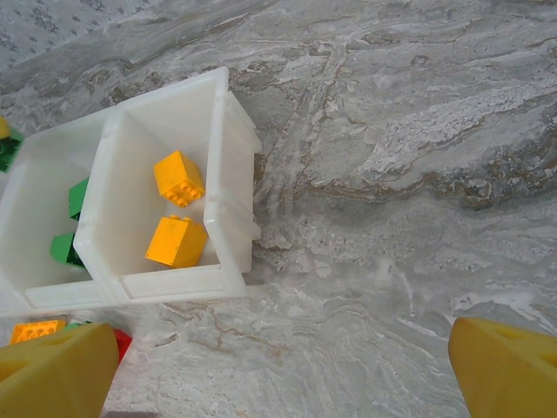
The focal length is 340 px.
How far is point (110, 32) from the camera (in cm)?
56.8
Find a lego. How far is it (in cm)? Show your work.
Pixel: (177, 173)
Edge pixels: (165, 158), (191, 201)
Apparent span = √((191 - 165)² + (201 - 158)²) = 50 px
Physical span ≈ 4.8 cm
Distance = focal length × physical span / apparent span = 340 × 4.8 / 50 = 32.6 cm
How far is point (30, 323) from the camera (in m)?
0.345
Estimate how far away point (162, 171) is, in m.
0.324
